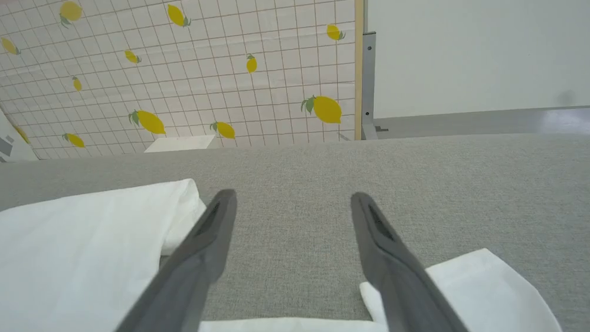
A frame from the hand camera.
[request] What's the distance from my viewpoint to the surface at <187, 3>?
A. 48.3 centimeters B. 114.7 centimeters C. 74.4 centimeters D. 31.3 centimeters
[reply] C.
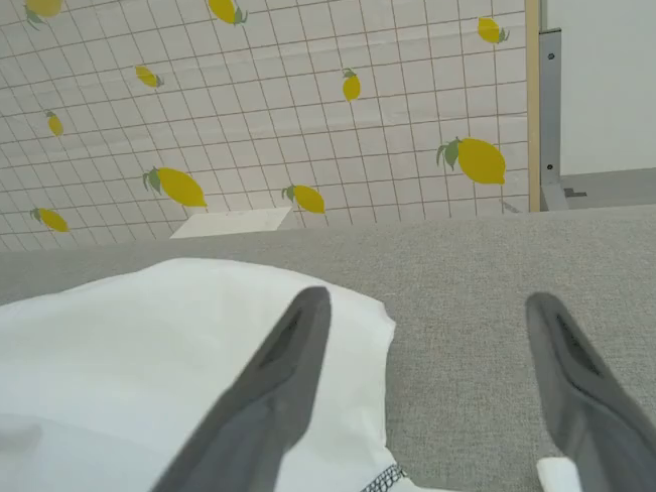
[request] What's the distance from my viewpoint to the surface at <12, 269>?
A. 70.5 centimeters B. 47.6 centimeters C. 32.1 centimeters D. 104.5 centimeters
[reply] B.
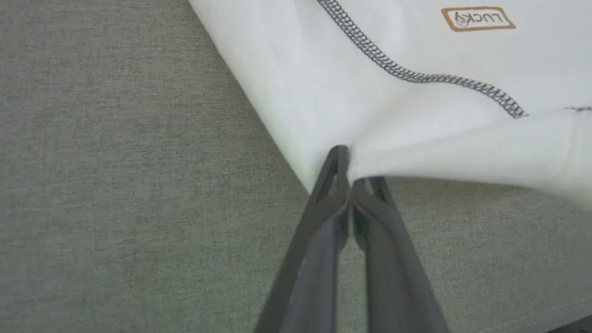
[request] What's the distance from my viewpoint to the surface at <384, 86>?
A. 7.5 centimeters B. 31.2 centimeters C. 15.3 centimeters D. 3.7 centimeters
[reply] C.
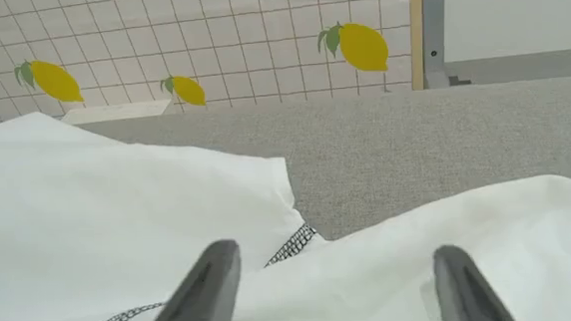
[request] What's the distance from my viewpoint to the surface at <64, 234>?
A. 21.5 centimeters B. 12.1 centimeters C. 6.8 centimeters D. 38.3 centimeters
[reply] A.
